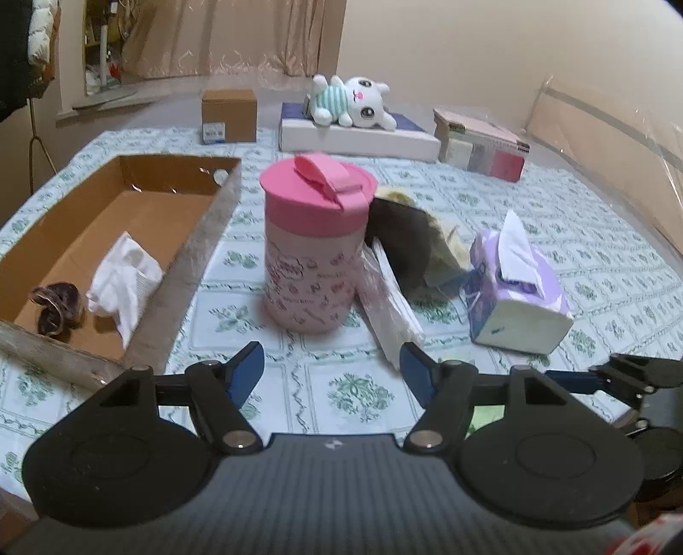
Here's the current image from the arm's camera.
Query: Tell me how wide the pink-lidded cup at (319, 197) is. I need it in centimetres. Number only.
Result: 7.4
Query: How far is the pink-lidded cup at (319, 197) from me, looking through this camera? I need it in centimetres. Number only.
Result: 21.2
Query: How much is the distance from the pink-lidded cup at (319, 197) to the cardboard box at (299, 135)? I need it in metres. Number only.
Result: 0.459
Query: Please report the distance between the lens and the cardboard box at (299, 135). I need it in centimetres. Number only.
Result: 60.8
